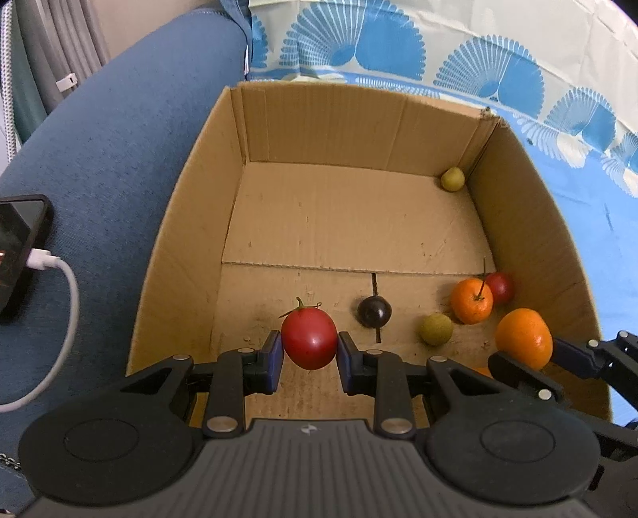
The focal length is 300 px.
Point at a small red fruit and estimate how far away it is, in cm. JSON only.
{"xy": [309, 333], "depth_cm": 13.6}
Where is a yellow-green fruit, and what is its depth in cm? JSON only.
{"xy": [435, 330], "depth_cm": 21.3}
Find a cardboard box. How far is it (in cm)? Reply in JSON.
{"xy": [304, 189], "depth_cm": 29.6}
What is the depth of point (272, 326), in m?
0.229
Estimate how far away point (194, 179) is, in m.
0.183
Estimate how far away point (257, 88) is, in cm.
23.4
